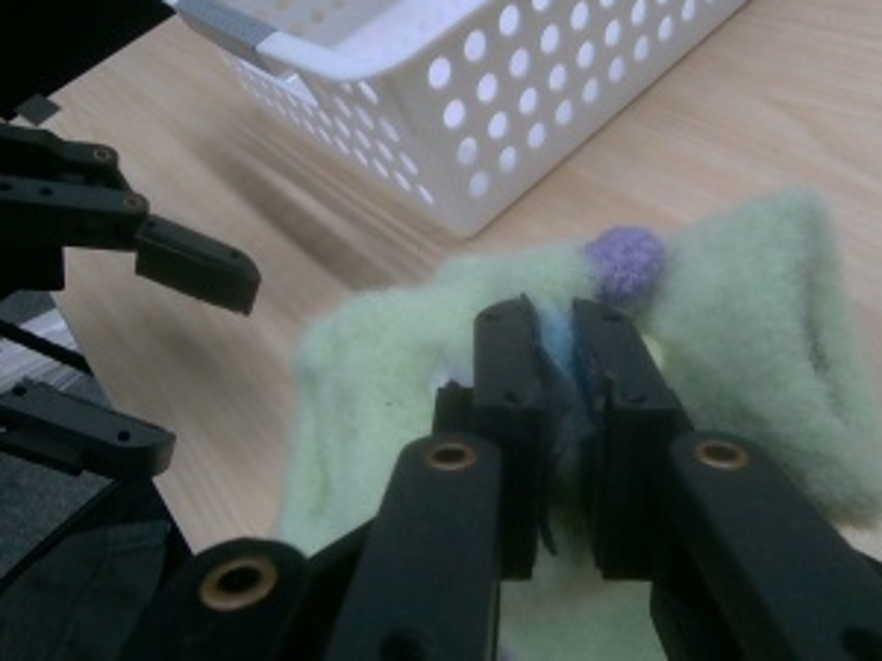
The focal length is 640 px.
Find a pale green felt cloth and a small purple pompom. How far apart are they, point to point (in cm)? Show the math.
Pale green felt cloth: pixel (745, 315), depth ~ 12.6 cm
Small purple pompom: pixel (624, 254), depth ~ 15.5 cm
Gap across the image ~ 2.3 cm
Depth gap = 15.5 - 12.6 = 2.9 cm
Distance = sqrt(gap across the image**2 + depth gap**2) = sqrt(2.3**2 + 2.9**2) = 3.7 cm
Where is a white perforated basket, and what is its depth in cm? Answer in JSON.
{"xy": [451, 66], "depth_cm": 19.5}
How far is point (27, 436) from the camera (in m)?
0.160
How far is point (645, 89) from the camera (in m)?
0.269
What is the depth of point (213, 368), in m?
0.245
